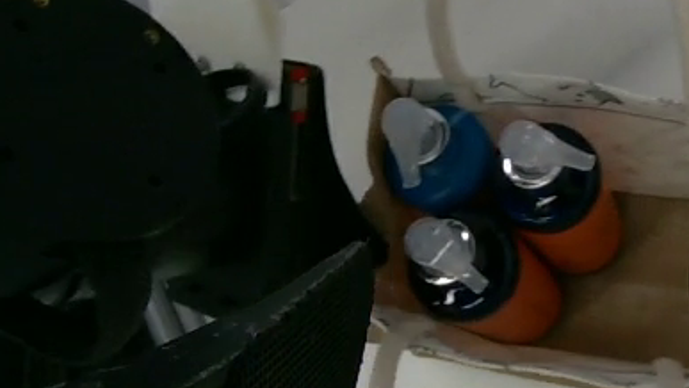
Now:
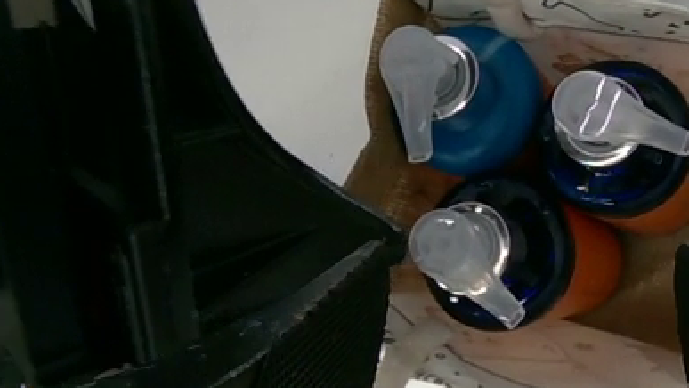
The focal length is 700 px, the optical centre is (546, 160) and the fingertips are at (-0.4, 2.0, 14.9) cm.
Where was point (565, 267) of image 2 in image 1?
[513, 275]
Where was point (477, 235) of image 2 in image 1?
[455, 236]
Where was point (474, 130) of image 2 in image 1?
[445, 175]
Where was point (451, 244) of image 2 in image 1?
[437, 240]
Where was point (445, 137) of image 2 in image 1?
[427, 179]
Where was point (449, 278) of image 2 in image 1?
[437, 264]
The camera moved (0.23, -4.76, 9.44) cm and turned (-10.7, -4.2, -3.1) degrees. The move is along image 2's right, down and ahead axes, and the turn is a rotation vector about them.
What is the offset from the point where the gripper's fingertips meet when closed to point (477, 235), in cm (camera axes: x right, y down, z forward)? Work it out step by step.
In image 1: (455, 236)
Lens distortion: small
Corrected for the turn = (455, 236) rotated by (10.7, 4.2, 3.1) degrees = (507, 101)
Disparity in y = 101 - 235 = -134 px
Pixels from centre = 101 - 160 = -59 px
Depth = (focal length · move down - pixels from centre · move ahead) / disparity = (700 · (-4.76) - (-59) · 9.44) / (-134) = (-3332 - (-556.96)) / (-134) = -2775.04 / (-134) = 20.7 cm
Right of the camera = (x - centre x) · depth / focal length = (477 - 546) · 20.7 / 700 = -2.0 cm
Down from the camera = (y - centre y) · depth / focal length = (235 - 160) · 20.7 / 700 = 2.2 cm
Offset = (right, down, depth) - fingertips = (-2.0, 2.2, 20.7) - (-0.4, 2.0, 14.9) = (-1.6, 0.2, 5.8) cm
If I closed now, would that point be between the fingertips? no
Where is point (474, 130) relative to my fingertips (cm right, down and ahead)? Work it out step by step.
In image 1: (445, 175)
Lens distortion: small
Corrected for the turn = (445, 175) rotated by (10.7, 4.2, 3.1) degrees = (499, 39)
Disparity in y = 39 - 130 = -91 px
Pixels from centre = 39 - 160 = -121 px
Depth = (focal length · move down - pixels from centre · move ahead) / disparity = (700 · (-4.76) - (-121) · 9.44) / (-91) = (-3332 - (-1142.24)) / (-91) = -2189.76 / (-91) = 24.1 cm
Right of the camera = (x - centre x) · depth / focal length = (474 - 546) · 24.1 / 700 = -2.5 cm
Down from the camera = (y - centre y) · depth / focal length = (130 - 160) · 24.1 / 700 = -1.0 cm
Offset = (right, down, depth) - fingertips = (-2.5, -1.0, 24.1) - (-0.4, 2.0, 14.9) = (-2.1, -3.0, 9.2) cm
If I closed now, would that point be between the fingertips? no
